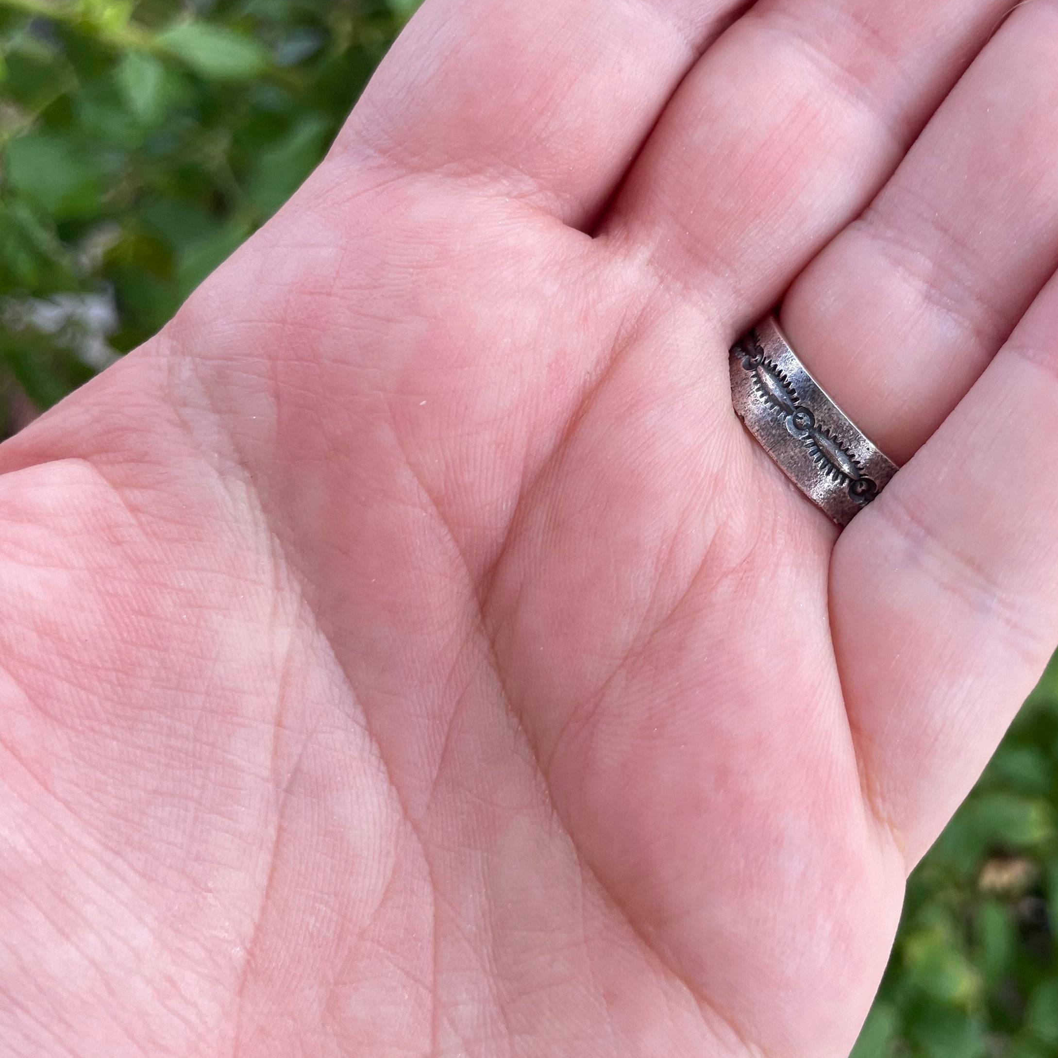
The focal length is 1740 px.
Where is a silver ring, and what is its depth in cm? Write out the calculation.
Location: (803, 426)
Opposite edges: (741, 340), (866, 506)
Size in pixels = sqrt((866 - 741)^2 + (506 - 340)^2) = 208 px
Real size ≈ 1.9 cm
Depth = focal length * real size / size in pixels = 1740 * 1.9 / 208 = 15.9 cm
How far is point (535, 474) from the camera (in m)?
0.15
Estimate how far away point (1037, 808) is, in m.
0.19
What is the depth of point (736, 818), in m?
0.14
